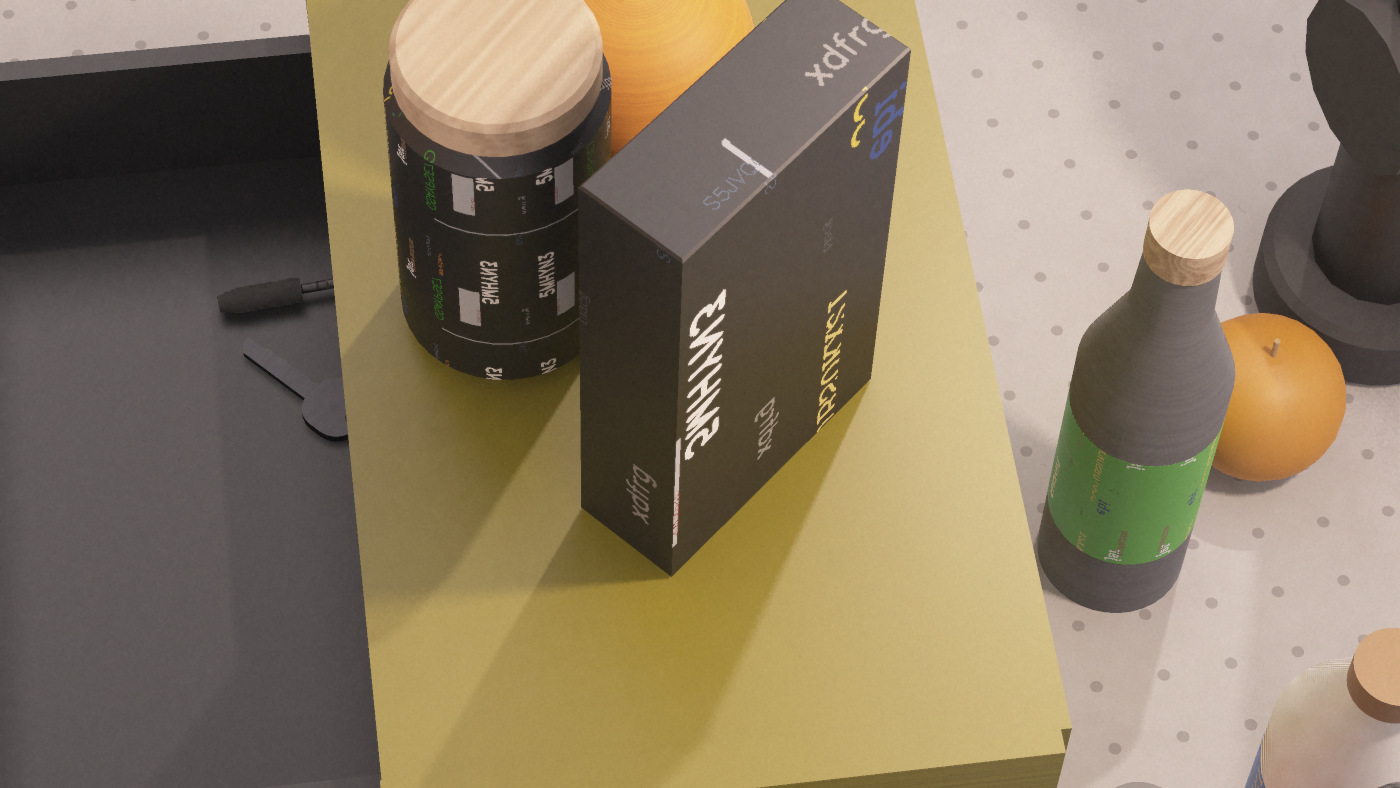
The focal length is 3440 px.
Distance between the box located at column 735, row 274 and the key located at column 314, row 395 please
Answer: 28.6 centimeters
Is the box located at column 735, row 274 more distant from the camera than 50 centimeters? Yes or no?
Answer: Yes
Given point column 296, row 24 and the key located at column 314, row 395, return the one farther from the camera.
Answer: Point column 296, row 24
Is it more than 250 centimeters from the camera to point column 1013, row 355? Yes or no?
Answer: No
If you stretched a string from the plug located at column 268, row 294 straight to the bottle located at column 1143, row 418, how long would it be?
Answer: 32.6 centimeters
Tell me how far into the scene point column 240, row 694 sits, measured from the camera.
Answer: 113.2 centimeters
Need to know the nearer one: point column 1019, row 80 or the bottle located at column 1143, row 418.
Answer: The bottle located at column 1143, row 418
